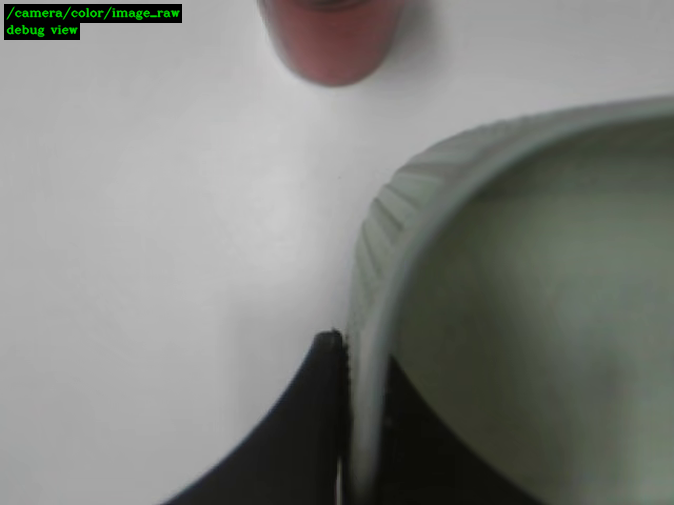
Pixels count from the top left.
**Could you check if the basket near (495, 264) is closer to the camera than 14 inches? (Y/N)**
Y.

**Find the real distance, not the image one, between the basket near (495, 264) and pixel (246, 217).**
4.5 inches.

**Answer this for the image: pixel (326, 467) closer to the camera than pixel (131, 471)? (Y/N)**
Y.

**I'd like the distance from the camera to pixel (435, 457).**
2.8 inches.

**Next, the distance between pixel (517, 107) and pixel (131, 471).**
9.2 inches.

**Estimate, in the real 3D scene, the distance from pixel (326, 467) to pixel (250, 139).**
6.9 inches.

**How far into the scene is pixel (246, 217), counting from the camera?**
9.0 inches.

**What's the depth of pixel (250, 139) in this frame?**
9.0 inches.

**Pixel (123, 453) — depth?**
9.1 inches.

